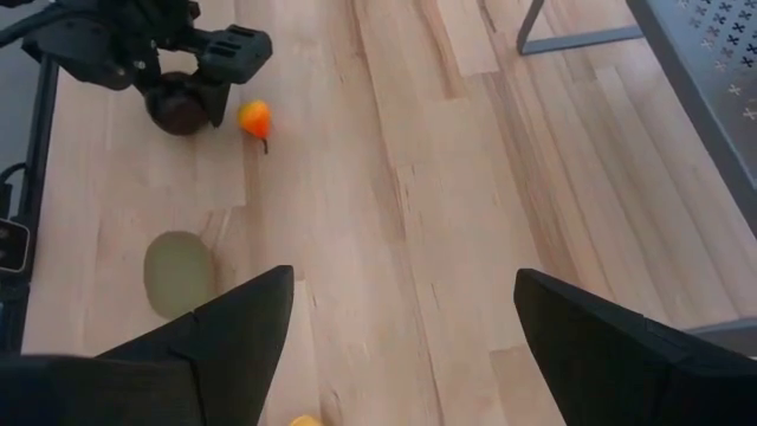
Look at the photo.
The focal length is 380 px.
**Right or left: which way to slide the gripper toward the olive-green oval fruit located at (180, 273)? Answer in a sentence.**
The lateral correction needed for the olive-green oval fruit located at (180, 273) is to the left.

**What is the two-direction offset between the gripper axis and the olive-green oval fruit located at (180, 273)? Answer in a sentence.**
Aligning the claw with the olive-green oval fruit located at (180, 273) in the gripper's frame takes 16.1 cm to the left and 8.9 cm down.

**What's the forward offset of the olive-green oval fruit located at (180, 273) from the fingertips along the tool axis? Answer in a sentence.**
The forward offset of the olive-green oval fruit located at (180, 273) from the gripper's fingertips along the gripper's axis is 16.3 cm.

